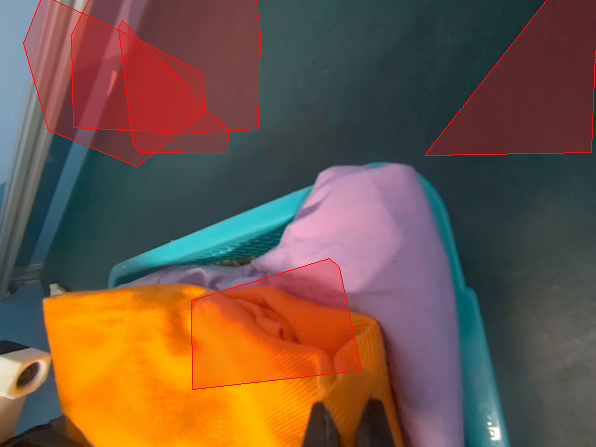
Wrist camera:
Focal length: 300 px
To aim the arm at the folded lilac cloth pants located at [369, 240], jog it 14 mm to the right and 40 mm up.
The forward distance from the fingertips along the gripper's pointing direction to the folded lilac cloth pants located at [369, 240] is 48 mm.
